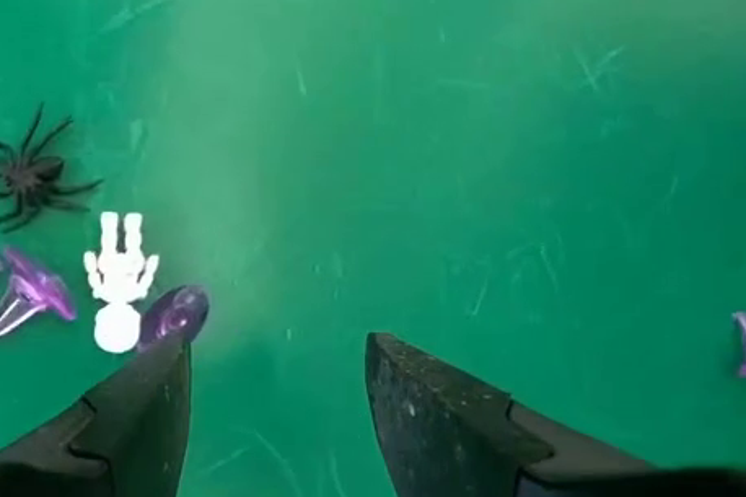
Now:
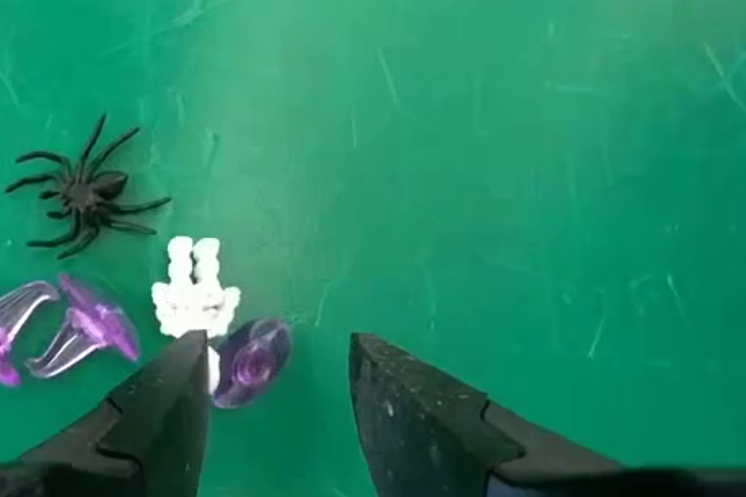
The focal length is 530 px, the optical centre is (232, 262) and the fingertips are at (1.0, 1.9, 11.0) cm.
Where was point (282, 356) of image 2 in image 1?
[201, 316]
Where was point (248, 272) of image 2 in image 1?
[170, 244]
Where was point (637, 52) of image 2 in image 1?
[516, 51]
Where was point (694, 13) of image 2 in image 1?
[566, 14]
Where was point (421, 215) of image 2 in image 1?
[326, 194]
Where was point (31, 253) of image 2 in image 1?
out of view
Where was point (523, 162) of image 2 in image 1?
[416, 147]
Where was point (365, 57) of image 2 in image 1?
[278, 57]
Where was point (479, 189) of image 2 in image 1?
[377, 171]
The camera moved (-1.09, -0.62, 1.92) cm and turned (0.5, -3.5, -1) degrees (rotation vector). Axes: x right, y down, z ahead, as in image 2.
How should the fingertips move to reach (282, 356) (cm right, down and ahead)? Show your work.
In image 1: (201, 316)
Lens distortion: small
With the camera's turn undone = (201, 316) rotated by (-0.5, 3.5, 1) degrees = (232, 320)
Shift in x = 232 - 282 = -50 px
Pixels from centre = 232 - 232 = 0 px
Depth = (focal length * move right - pixels from centre * move ahead) / shift = (530 * (-1.09) - 0 * 1.92) / (-50) = (-577.7 - 0) / (-50) = -577.7 / (-50) = 11.6 cm
Right of the camera = (x - centre x) * depth / focal length = (282 - 232) * 11.6 / 530 = 1.1 cm
Down from the camera = (y - centre y) * depth / focal length = (356 - 262) * 11.6 / 530 = 2.1 cm
Offset = (right, down, depth) - fingertips = (1.1, 2.1, 11.6) - (1.0, 1.9, 11.0) = (0.1, 0.2, 0.6) cm
Is that point where the fingertips would close? maybe
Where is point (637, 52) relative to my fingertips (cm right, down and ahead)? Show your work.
In image 1: (516, 51)
Lens distortion: small
With the camera's turn undone = (516, 51) rotated by (-0.5, 3.5, 1) degrees = (562, 54)
Shift in x = 562 - 637 = -75 px
Pixels from centre = 562 - 232 = 330 px
Depth = (focal length * move right - pixels from centre * move ahead) / shift = (530 * (-1.09) - 330 * 1.92) / (-75) = (-577.7 - 633.6) / (-75) = -1211.3 / (-75) = 16.2 cm
Right of the camera: about 12.6 cm
Down from the camera: about -6.5 cm
Offset = (right, down, depth) - fingertips = (12.6, -6.5, 16.2) - (1.0, 1.9, 11.0) = (11.6, -8.4, 5.2) cm
Is that point where the fingertips would close? no
